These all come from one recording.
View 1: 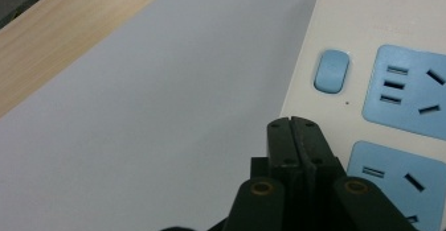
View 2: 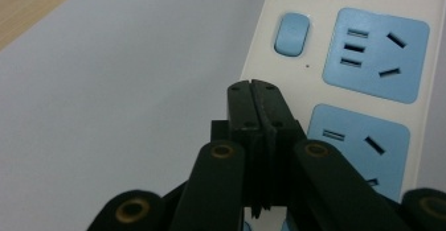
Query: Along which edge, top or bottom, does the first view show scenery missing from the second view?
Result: top
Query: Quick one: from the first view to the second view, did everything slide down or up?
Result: up
